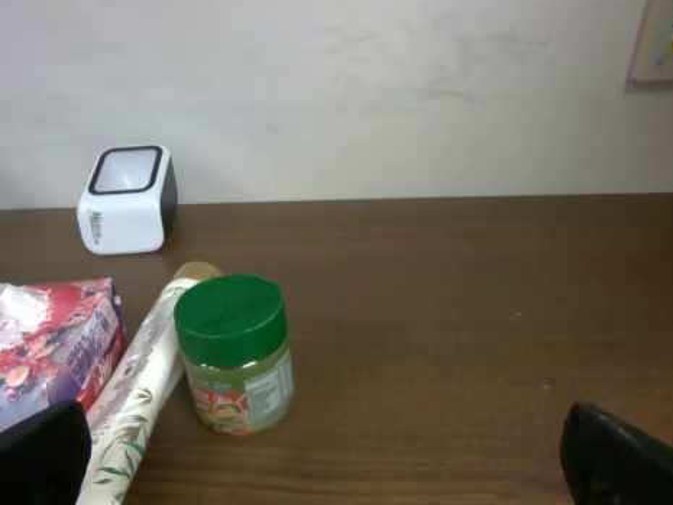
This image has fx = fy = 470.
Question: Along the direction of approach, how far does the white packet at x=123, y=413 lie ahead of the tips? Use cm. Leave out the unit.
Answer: 13.5

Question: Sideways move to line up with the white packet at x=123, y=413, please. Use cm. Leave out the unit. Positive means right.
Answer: -11.4

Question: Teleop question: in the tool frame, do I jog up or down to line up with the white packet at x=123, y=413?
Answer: down

